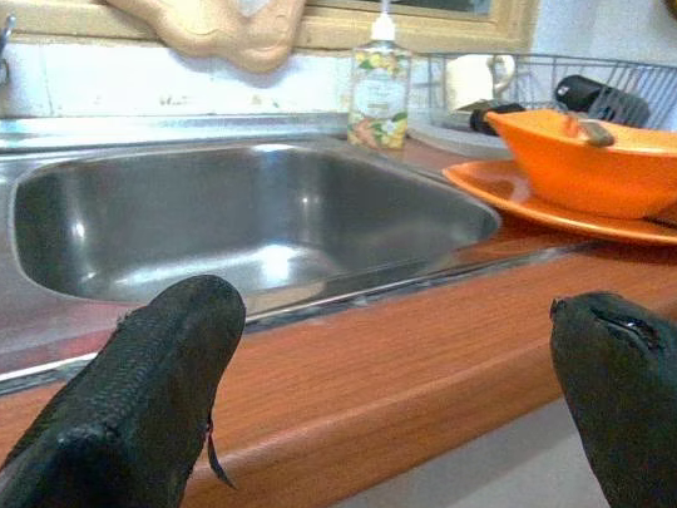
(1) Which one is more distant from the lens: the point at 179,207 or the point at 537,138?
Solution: the point at 179,207
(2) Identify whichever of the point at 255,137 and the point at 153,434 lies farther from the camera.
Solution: the point at 255,137
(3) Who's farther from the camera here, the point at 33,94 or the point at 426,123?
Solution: the point at 426,123
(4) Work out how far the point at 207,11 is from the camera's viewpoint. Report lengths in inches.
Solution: ~24.5 in
